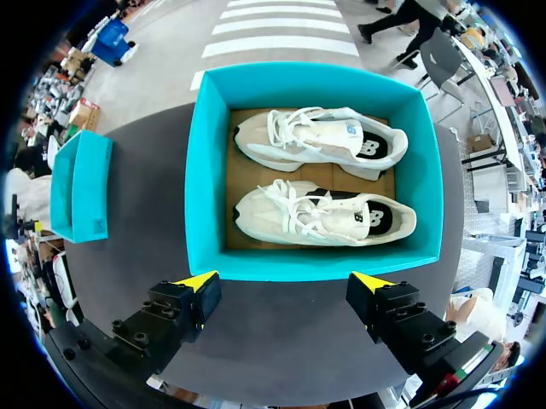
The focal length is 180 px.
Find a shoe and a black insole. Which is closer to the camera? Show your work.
Shoe: pixel (283, 212), depth: about 24.9 cm
Black insole: pixel (374, 148), depth: about 28.6 cm
Depths: 24.9 < 28.6
Closer to the camera: shoe
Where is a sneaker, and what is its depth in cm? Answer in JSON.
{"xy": [287, 140], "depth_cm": 23.5}
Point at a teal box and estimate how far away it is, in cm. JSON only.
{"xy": [262, 84], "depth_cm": 24.4}
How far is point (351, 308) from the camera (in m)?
0.343
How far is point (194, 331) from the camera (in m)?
0.069
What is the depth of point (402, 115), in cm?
27.3
